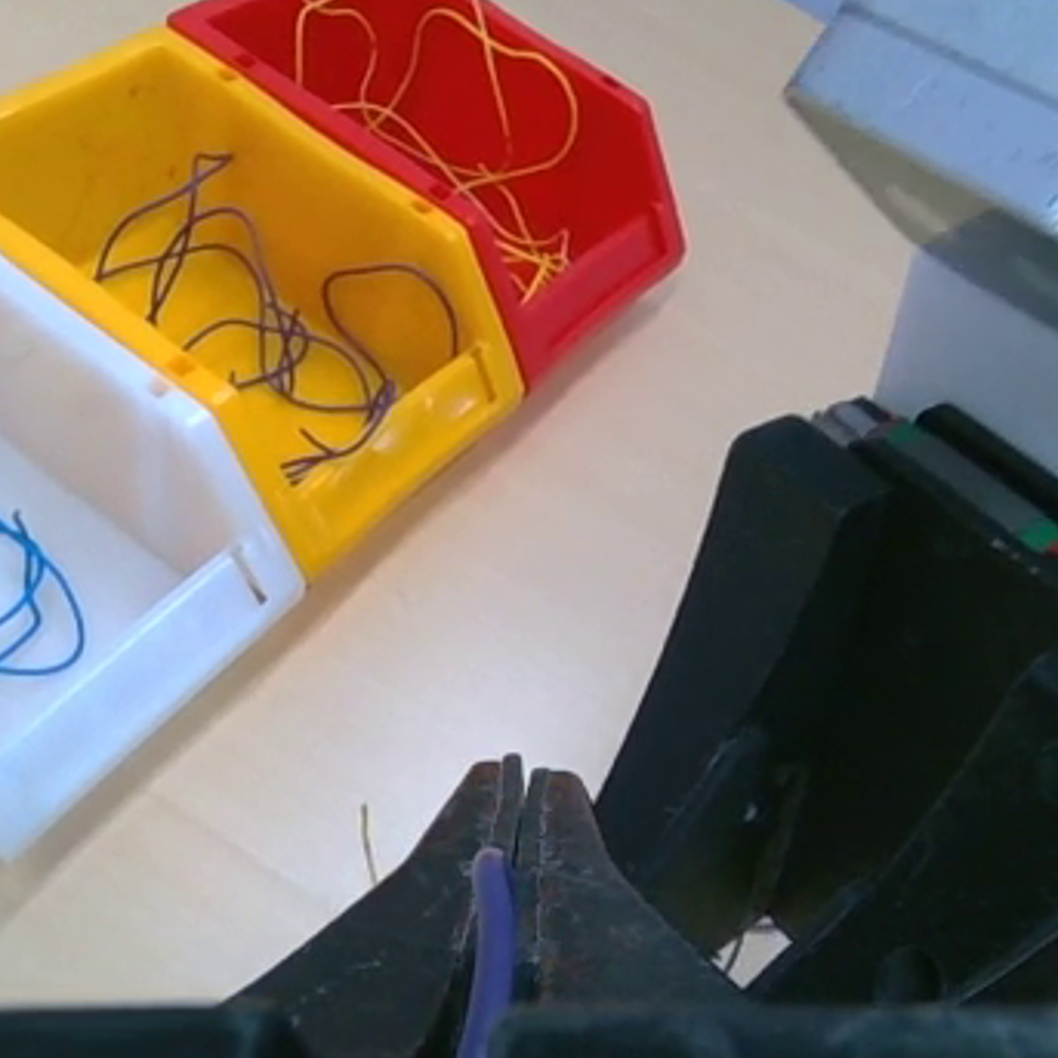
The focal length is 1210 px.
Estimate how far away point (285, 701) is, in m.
0.393
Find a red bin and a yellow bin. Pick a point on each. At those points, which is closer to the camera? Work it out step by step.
Red bin: at (362, 35), depth ≈ 50.2 cm
Yellow bin: at (75, 168), depth ≈ 41.6 cm
Comparison: 41.6 < 50.2
Closer: yellow bin
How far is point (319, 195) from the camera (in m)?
0.426
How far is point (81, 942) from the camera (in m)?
0.339
